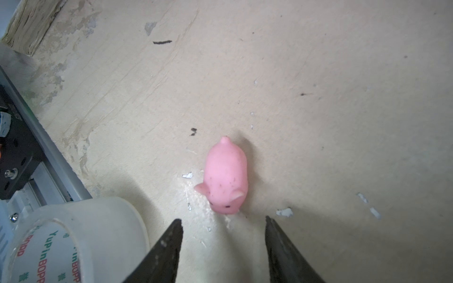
Question: Looking at the picture, what's the actual width of the small pink pig?
Answer: 31 mm

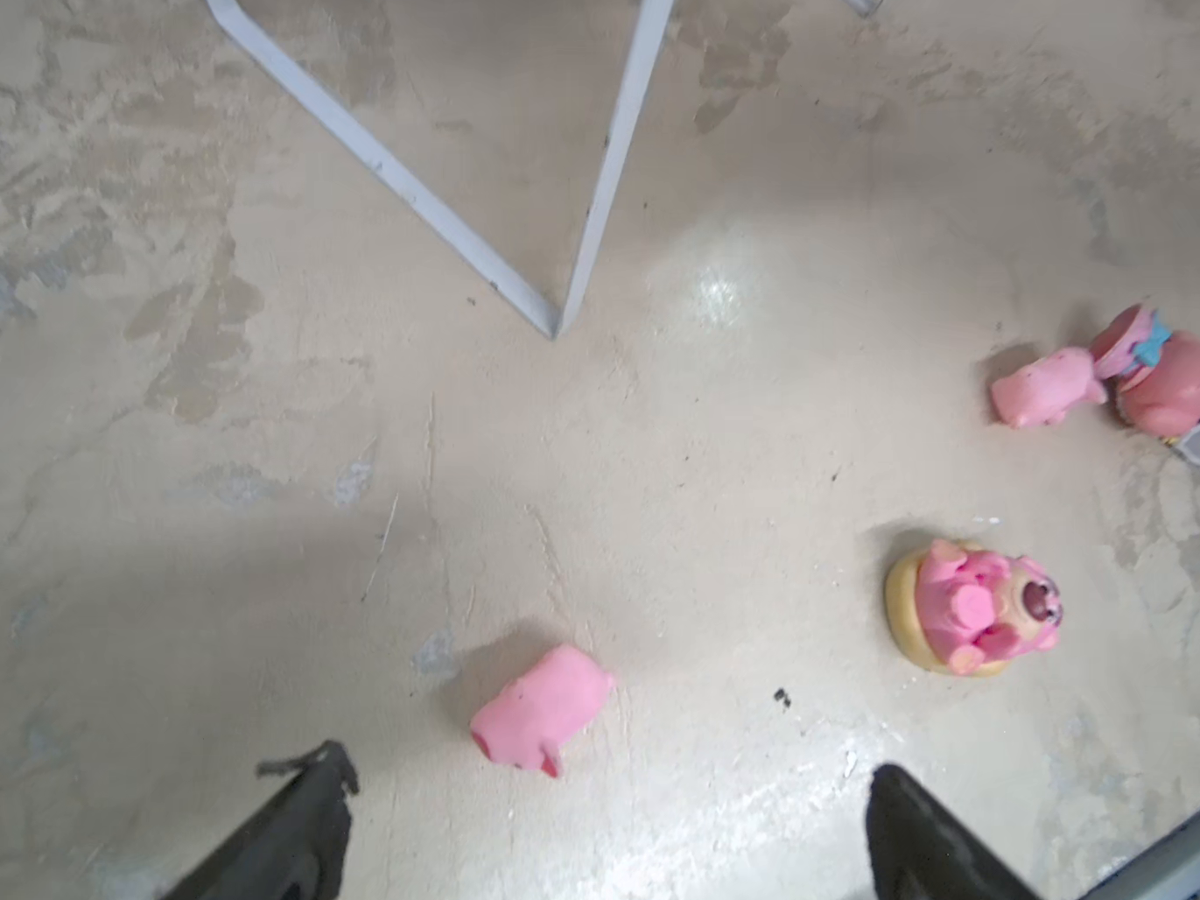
Question: Looking at the picture, what's the actual width of the pink pig?
Answer: 28 mm

